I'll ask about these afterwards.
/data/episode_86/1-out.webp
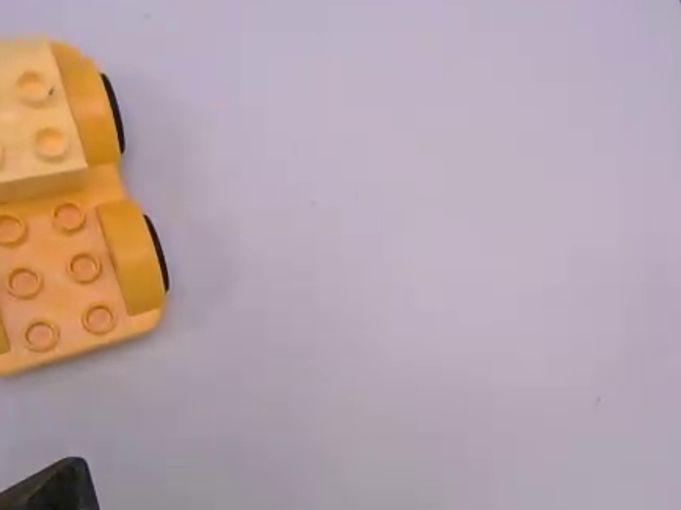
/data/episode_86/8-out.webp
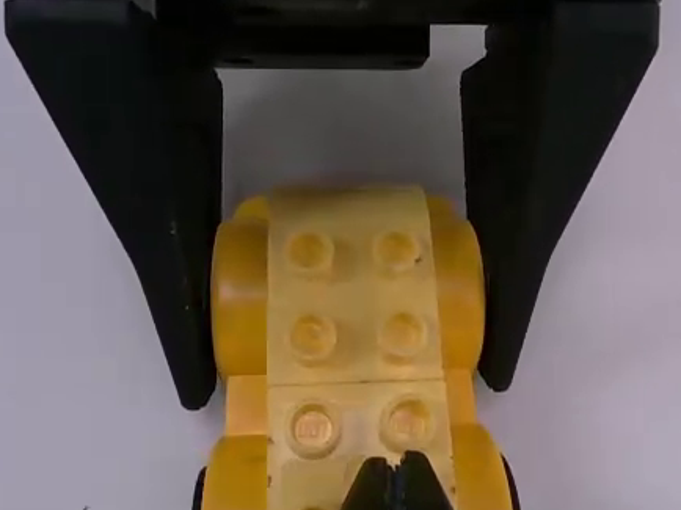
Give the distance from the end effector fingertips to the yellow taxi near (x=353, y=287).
About 3.6 centimetres.

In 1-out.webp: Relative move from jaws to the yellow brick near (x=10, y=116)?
Left by 10.4 centimetres / up by 3.7 centimetres / forward by 9.3 centimetres.

